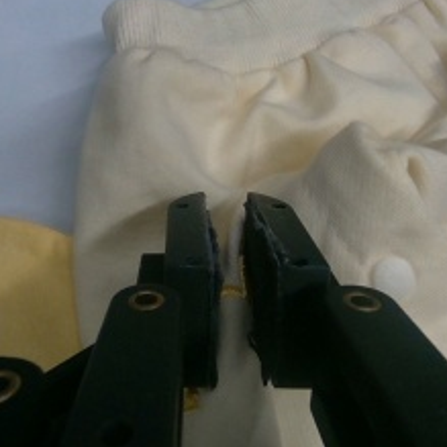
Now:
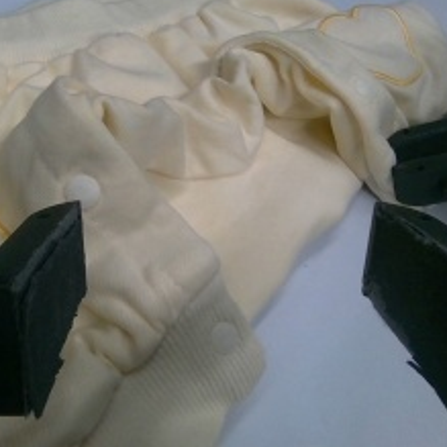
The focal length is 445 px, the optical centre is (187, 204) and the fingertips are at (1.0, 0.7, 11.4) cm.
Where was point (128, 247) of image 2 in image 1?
[439, 337]
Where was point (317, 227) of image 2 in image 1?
out of view
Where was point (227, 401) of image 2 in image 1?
out of view
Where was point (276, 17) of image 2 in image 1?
out of view
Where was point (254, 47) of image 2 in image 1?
out of view
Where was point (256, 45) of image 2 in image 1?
out of view
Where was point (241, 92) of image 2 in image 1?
out of view
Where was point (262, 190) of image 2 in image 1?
out of view
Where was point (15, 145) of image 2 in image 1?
[300, 213]
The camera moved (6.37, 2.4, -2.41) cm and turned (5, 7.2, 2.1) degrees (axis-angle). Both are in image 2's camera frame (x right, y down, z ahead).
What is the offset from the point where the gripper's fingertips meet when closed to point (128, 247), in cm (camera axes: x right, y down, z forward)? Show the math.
Match in image 1: (439, 337)
Lens distortion: small
With the camera's turn undone = (439, 337) rotated by (-5, -7.2, -2.1) degrees = (381, 363)
Parallax in x = 381 - 128 = 253 px
Pixels from centre = 381 - 187 = 194 px
Depth = (focal length · move right - pixels from centre · move ahead) / parallax = (445 · 6.37 - 194 · (-2.41)) / 253 = (2834.65 - (-467.54)) / 253 = 3302.19 / 253 = 13.1 cm
Right of the camera = (x - centre x) · depth / focal length = (128 - 187) · 13.1 / 445 = -1.7 cm
Down from the camera = (y - centre y) · depth / focal length = (247 - 204) · 13.1 / 445 = 1.3 cm
Offset = (right, down, depth) - fingertips = (-1.7, 1.3, 13.1) - (1.0, 0.7, 11.4) = (-2.7, 0.6, 1.7) cm
Is that point where the fingertips would close? maybe
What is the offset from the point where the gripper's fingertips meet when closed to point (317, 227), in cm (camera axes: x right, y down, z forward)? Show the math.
Match in image 1: out of view, so can't triangulate
Depth by eye ≈ 17.8 cm
Right of the camera = (x - centre x) · depth / focal length = (317 - 187) · 17.8 / 445 = 5.2 cm
Down from the camera = (y - centre y) · depth / focal length = (227 - 204) · 17.8 / 445 = 0.9 cm
Offset = (right, down, depth) - fingertips = (5.2, 0.9, 17.8) - (1.0, 0.7, 11.4) = (4.2, 0.2, 6.4) cm
Is that point where the fingertips would close? no
